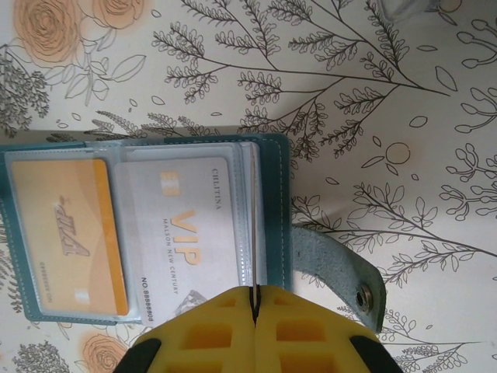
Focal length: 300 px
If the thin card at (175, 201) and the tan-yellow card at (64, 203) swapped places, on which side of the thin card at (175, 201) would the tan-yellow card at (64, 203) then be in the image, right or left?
Right
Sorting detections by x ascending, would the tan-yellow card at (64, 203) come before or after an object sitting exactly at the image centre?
Before
